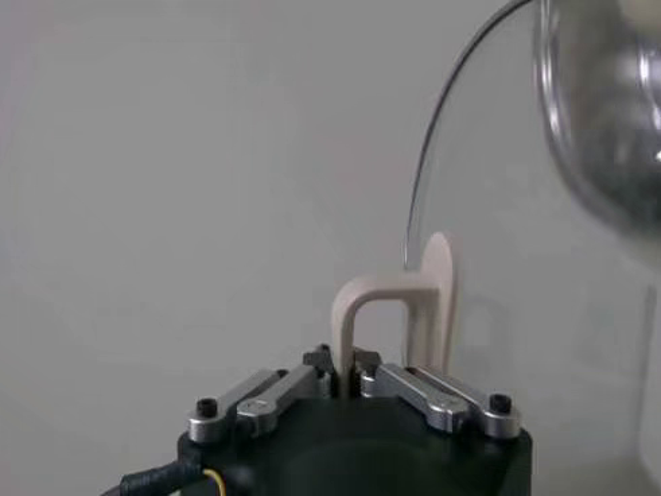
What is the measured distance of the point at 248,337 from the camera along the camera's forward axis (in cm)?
63.1

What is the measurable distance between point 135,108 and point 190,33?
0.12 meters

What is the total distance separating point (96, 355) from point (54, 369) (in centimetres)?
8.9

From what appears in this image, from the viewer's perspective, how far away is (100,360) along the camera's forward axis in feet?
2.24

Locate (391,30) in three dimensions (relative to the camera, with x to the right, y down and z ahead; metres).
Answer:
(0.069, -0.248, 0.509)

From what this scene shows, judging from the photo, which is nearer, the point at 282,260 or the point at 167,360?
the point at 282,260

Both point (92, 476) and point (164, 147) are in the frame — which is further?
point (92, 476)

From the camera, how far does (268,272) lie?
0.60 m

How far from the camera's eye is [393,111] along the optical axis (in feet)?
1.74

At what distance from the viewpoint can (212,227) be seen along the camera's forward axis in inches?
23.58

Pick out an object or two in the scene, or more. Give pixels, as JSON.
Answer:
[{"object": "handle", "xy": [388, 285]}, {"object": "glass", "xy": [529, 297]}]

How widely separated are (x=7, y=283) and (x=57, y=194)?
0.19 meters

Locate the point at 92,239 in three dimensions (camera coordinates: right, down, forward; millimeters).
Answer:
(-350, -13, 634)

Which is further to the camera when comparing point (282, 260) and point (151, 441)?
point (151, 441)

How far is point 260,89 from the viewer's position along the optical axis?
1.789ft

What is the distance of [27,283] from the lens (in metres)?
0.68

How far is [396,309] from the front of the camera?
1.960 feet

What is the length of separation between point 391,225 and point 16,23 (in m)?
0.57
